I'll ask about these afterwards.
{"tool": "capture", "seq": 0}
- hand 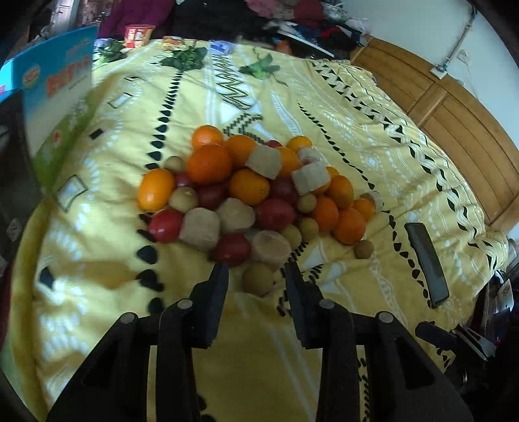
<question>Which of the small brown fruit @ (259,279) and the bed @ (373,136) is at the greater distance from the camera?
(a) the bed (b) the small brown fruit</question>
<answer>(a) the bed</answer>
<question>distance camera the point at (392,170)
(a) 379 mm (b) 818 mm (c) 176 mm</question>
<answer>(a) 379 mm</answer>
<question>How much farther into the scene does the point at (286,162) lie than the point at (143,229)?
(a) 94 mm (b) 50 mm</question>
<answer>(b) 50 mm</answer>
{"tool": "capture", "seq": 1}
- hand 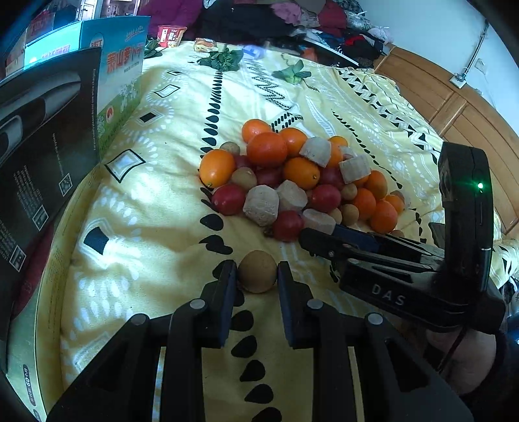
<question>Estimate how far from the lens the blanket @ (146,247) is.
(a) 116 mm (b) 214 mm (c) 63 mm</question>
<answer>(a) 116 mm</answer>
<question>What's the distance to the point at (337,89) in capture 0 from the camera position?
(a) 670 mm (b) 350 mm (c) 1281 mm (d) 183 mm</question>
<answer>(a) 670 mm</answer>
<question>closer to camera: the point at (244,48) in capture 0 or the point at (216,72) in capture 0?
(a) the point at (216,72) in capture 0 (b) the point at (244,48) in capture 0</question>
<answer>(a) the point at (216,72) in capture 0</answer>
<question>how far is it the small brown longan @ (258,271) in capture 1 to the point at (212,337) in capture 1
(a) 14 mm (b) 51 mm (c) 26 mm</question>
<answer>(b) 51 mm</answer>
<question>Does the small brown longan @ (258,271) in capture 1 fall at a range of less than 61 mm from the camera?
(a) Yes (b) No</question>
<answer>(b) No</answer>
